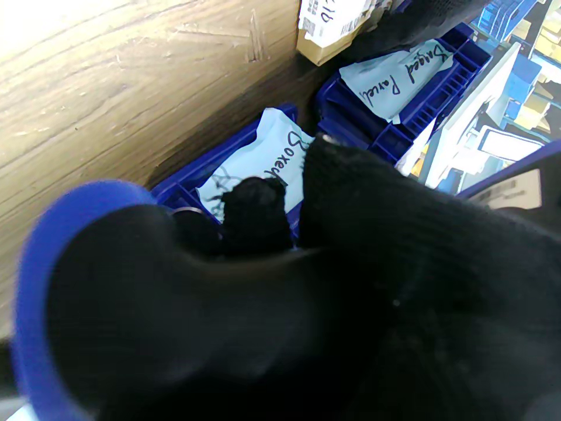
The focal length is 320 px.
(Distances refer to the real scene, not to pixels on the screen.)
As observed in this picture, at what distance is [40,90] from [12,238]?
11.5 cm

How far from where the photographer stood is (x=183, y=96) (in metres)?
0.251

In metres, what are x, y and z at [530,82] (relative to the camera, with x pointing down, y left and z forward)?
(-0.359, -0.699, 0.822)

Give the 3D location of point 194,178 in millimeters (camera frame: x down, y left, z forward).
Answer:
(-30, 78, 305)

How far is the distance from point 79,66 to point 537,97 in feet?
3.413

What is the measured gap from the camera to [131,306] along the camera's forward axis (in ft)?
0.231

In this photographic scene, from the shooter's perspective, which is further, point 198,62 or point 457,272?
point 198,62

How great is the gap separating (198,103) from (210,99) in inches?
0.49

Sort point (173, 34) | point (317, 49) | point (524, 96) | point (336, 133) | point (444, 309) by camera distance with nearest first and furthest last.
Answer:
point (444, 309), point (173, 34), point (317, 49), point (336, 133), point (524, 96)

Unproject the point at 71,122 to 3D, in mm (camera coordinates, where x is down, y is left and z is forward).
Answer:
(-52, 124, 199)

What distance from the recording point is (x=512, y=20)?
3.043ft

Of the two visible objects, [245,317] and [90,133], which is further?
[90,133]

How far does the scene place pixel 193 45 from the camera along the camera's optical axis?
0.736 ft

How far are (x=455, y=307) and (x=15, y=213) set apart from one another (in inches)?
10.15

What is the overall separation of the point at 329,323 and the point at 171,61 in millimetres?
212

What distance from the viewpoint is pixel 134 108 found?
22.6 cm

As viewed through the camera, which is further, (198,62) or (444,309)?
(198,62)

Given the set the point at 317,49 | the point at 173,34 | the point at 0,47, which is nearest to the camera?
the point at 0,47

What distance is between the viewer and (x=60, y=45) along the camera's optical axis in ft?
0.542

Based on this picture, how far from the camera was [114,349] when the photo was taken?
0.068 metres

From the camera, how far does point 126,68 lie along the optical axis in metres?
0.200

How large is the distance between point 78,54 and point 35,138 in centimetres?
5.5

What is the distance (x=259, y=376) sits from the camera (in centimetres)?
6.8
